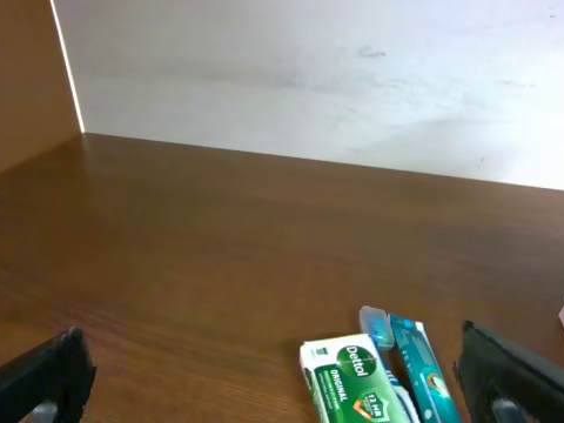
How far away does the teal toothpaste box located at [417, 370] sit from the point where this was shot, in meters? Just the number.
0.272

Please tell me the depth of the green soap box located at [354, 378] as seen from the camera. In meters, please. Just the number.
0.249

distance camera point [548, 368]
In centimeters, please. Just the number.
7.0

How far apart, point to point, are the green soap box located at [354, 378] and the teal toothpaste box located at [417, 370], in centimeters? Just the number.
5.5

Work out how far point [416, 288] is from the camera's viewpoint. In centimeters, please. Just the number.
37.3

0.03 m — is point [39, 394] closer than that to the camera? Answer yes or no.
No

